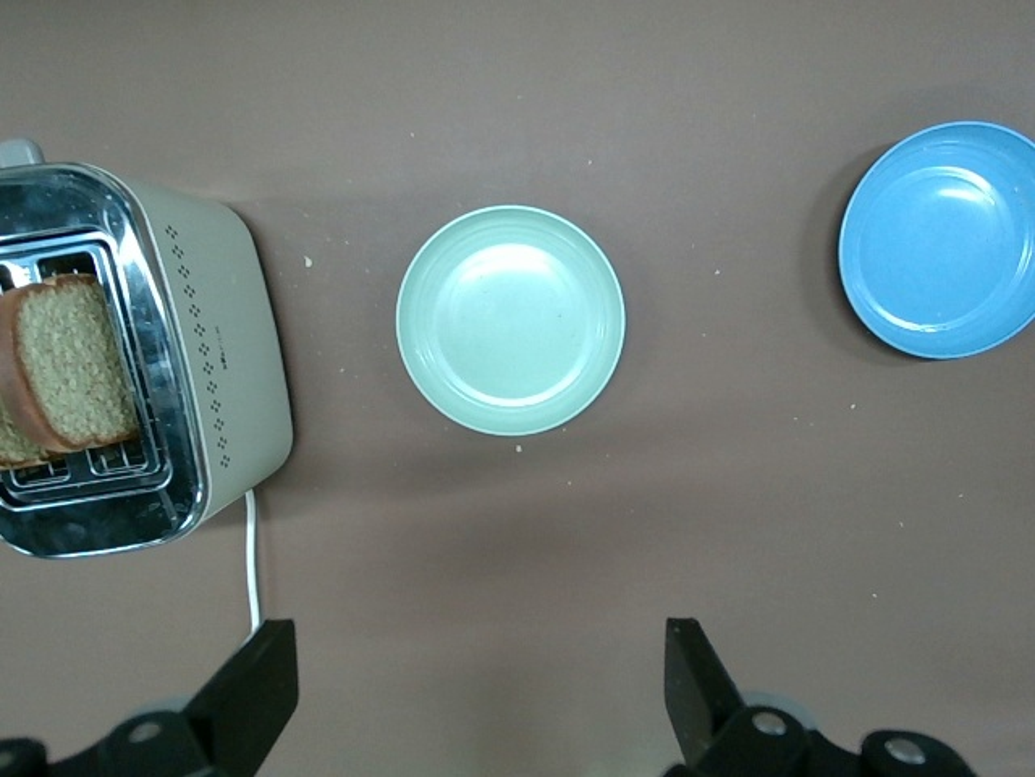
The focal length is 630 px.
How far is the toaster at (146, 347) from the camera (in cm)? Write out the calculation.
True size ≈ 24.0 cm
Edge pixels: (146, 183), (146, 546)
Apparent size = 546 − 183 = 363 px
Depth = focal length × true size ÷ apparent size = 630 × 24.0 ÷ 363 = 41.7 cm
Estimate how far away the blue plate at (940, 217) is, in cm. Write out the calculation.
True size ≈ 19.3 cm
Edge pixels: (937, 127), (937, 356)
Apparent size = 356 − 127 = 229 px
Depth = focal length × true size ÷ apparent size = 630 × 19.3 ÷ 229 = 53.1 cm
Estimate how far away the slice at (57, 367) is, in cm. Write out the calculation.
True size ≈ 10.0 cm
Edge pixels: (34, 284), (81, 449)
Apparent size = √((81 − 34)² + (449 − 284)²) = 172 px
Depth = focal length × true size ÷ apparent size = 630 × 10.0 ÷ 172 = 36.6 cm
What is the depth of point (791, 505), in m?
0.593
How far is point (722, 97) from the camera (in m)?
0.534
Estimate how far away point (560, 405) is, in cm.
56.5
